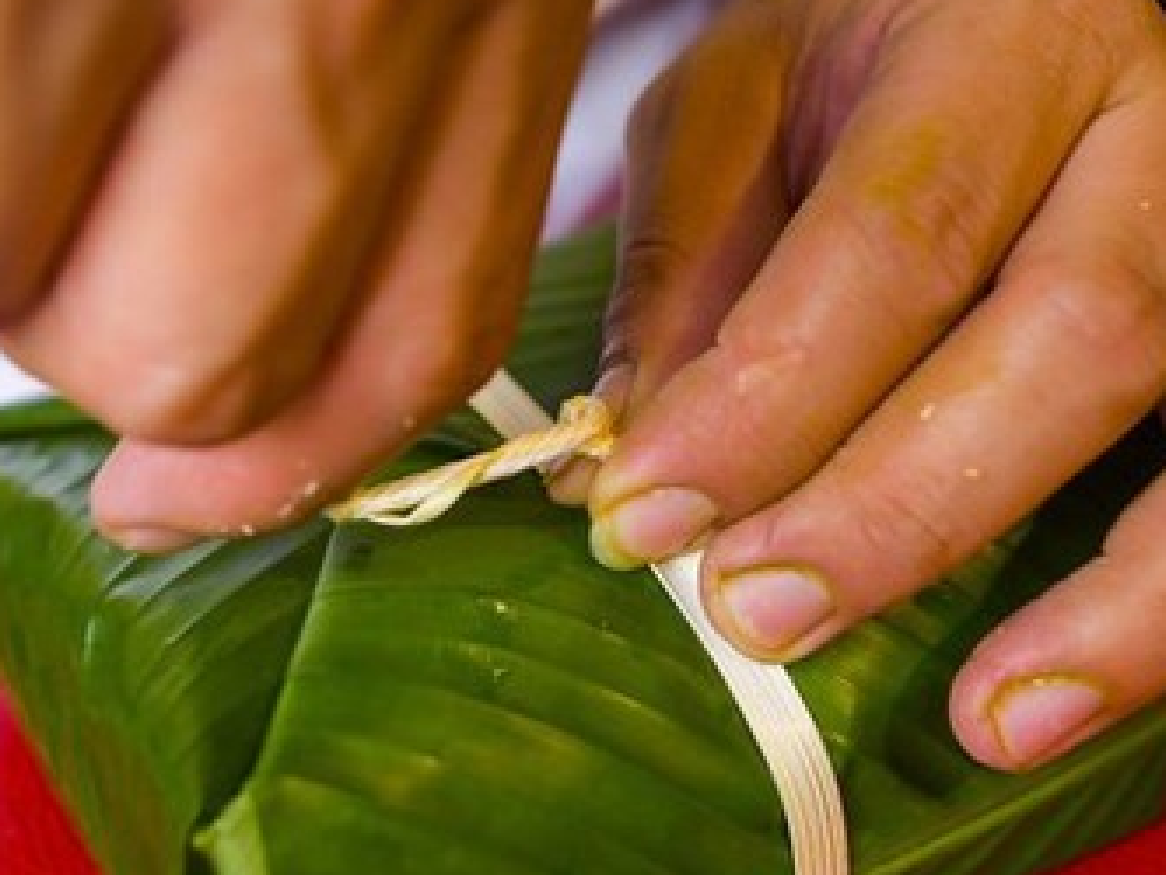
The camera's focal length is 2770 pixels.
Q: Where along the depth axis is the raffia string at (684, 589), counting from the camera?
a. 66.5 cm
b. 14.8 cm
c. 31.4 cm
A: c. 31.4 cm
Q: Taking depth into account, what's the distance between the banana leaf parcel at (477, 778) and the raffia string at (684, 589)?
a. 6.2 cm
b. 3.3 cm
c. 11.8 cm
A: b. 3.3 cm
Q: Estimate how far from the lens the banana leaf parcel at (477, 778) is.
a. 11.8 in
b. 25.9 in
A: a. 11.8 in
